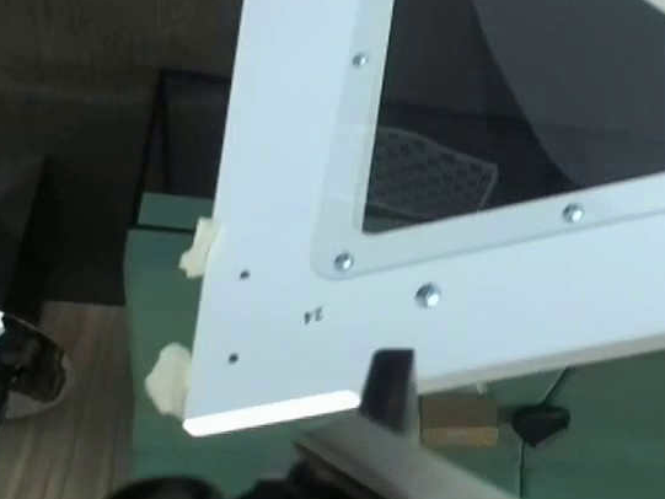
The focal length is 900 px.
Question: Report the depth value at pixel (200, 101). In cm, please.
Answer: 172.7 cm

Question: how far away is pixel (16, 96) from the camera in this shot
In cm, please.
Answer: 176.0 cm

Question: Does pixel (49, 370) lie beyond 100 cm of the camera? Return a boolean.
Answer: True

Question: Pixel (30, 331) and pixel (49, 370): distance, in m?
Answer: 0.117 m

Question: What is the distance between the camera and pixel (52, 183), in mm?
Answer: 1927 mm

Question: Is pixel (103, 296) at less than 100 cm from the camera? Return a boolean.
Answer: False

